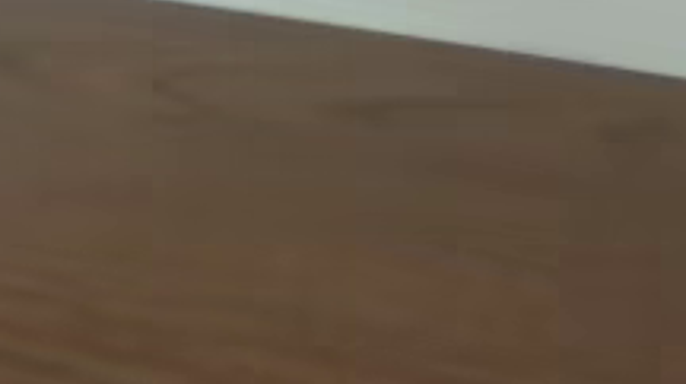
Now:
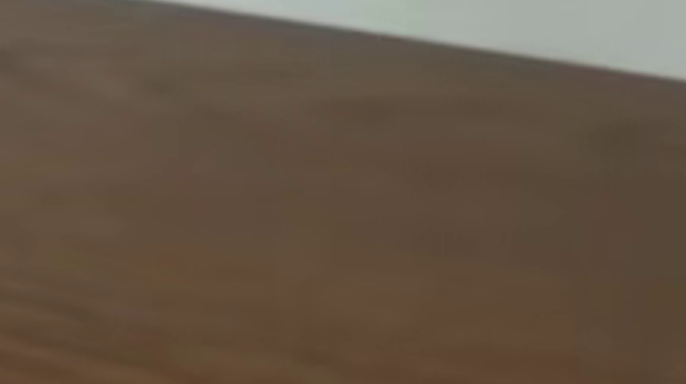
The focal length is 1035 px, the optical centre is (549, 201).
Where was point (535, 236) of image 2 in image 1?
[536, 235]
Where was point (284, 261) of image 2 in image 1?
[285, 260]
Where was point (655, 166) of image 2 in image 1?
[657, 165]
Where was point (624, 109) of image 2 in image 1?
[625, 108]
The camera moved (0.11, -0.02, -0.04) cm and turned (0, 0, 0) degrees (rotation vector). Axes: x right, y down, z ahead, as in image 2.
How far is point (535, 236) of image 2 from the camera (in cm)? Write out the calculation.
In image 1: (536, 235)
Lens distortion: small
With the camera's turn undone = (536, 235) rotated by (0, 0, 0) degrees = (536, 235)
Shift in x = 536 - 535 = 1 px, too small to triangulate
Depth: about 44.8 cm
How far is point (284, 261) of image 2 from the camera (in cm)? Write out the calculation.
In image 1: (285, 260)
Lens distortion: small
With the camera's turn undone = (285, 260) rotated by (0, 0, 0) degrees = (285, 260)
Shift in x = 285 - 284 = 1 px, too small to triangulate
Depth: about 40.9 cm
